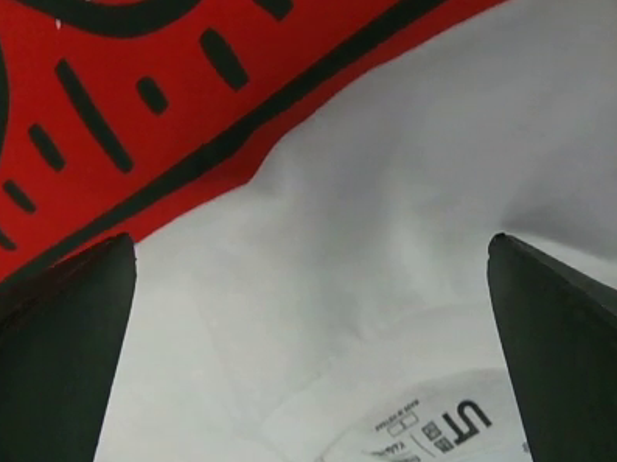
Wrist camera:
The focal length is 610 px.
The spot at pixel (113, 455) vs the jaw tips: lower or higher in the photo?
lower

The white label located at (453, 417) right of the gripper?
yes

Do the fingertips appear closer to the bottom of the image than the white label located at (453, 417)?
no

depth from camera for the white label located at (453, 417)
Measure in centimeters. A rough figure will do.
21 cm

